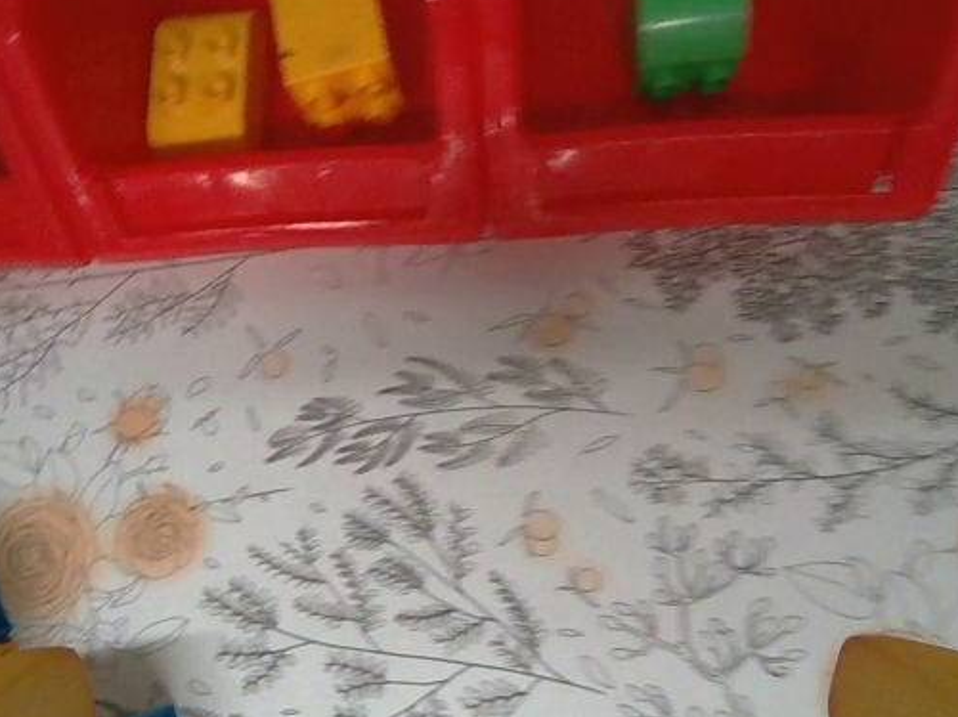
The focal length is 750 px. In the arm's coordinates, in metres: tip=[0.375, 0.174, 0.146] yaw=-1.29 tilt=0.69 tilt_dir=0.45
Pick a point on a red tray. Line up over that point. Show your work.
Red tray: pixel (836, 129)
Where the gripper would land: (519, 622)
Error right in the picture ≈ 0.087 m
Error up in the picture ≈ 0.122 m
Picture right, in the arm's axes = (cos(yaw), sin(yaw)) = (cos(-1.29), sin(-1.29)) = (0.277, -0.961)
Picture up, in the arm's axes = (-sin(yaw), cos(yaw)) = (0.961, 0.277)
Move = error right * picture right + error up * picture up = 0.087 * (0.277, -0.961) + 0.122 * (0.961, 0.277) = (0.141, -0.050) m
Target = tip + move = (0.375, 0.174) + (0.141, -0.050) = (0.516, 0.124) m
Distance to move = sqrt(0.141^2 + (-0.050)^2) = 0.150 m
Lined up before the move (within 0.02 m)? 0.150 >= 0.02, so no
